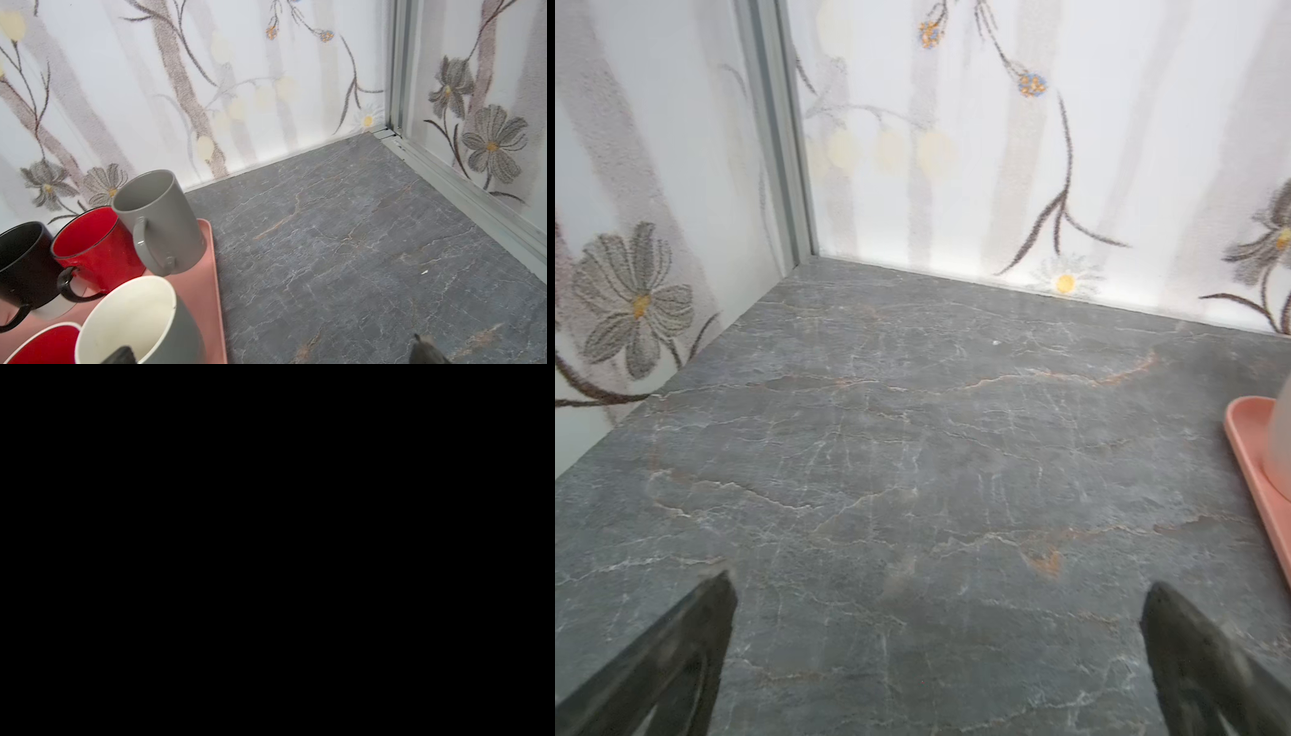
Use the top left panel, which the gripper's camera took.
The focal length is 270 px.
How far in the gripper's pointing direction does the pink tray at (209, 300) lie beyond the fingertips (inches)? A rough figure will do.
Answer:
7 in
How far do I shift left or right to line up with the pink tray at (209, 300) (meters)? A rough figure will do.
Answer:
Left 0.07 m
